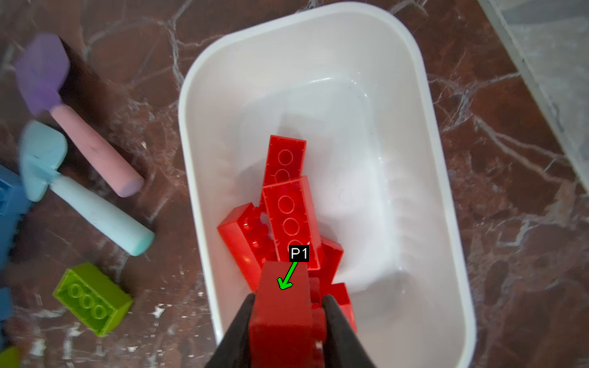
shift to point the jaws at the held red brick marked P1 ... 0.0 inches to the left, 0.8 inches up.
